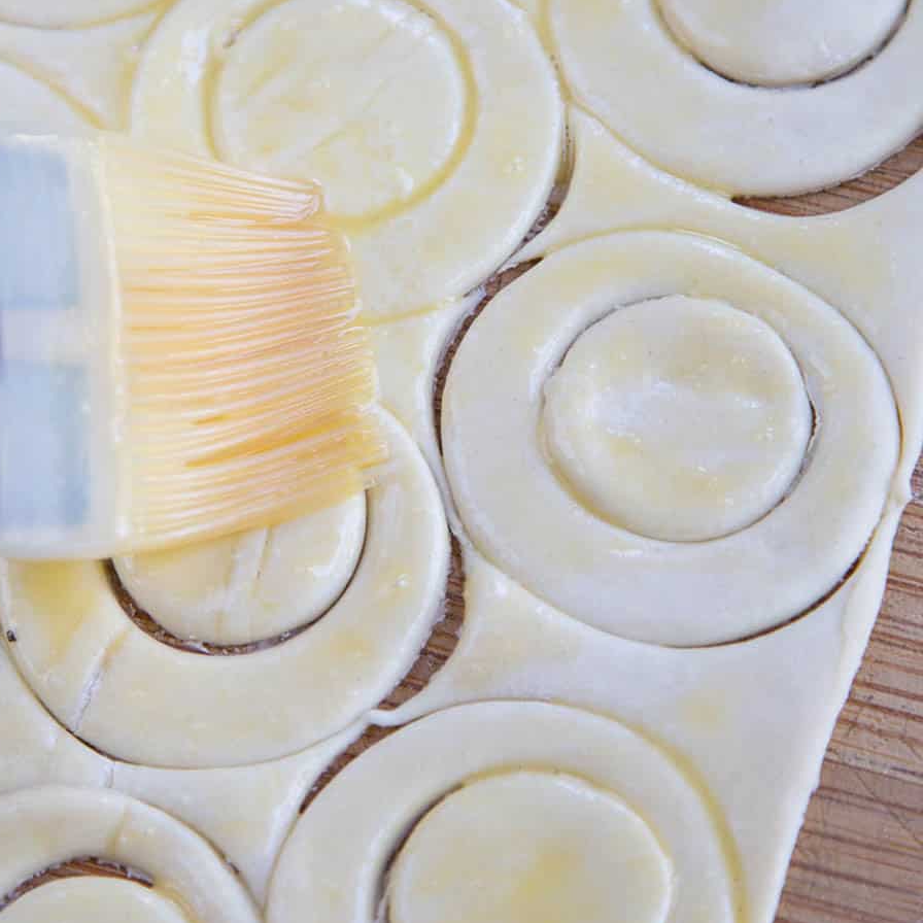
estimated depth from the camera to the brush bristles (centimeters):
31
